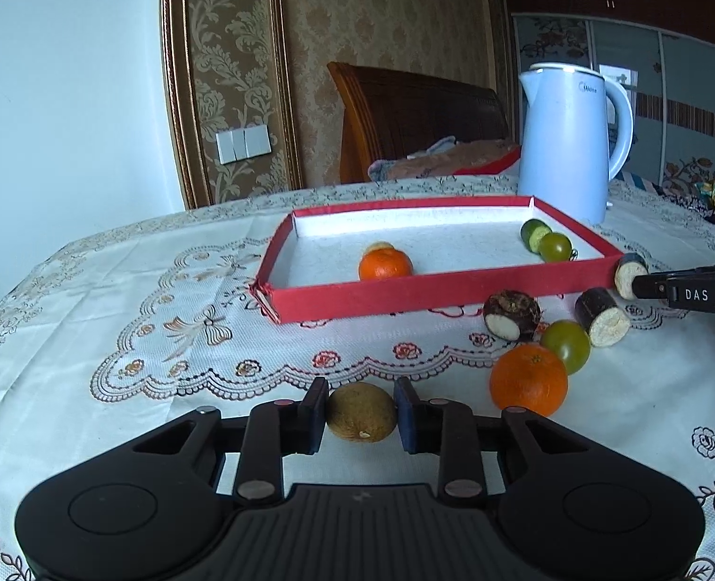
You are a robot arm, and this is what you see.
The spot at [267, 411] has a depth from the camera of 9.5 cm.
Judging by eye, the spot at [390, 212] is 41.6 cm from the camera.
Seen from the camera, the spot at [645, 200] lies at a depth of 55.7 cm.
The camera is separated from the spot at [126, 89] by 64.4 cm.
The actual distance between the spot at [474, 324] and the spot at [545, 23] is close to 396.3 cm.
From the camera's viewpoint, the farther of the spot at [499, 551] and the spot at [474, 324] is the spot at [474, 324].
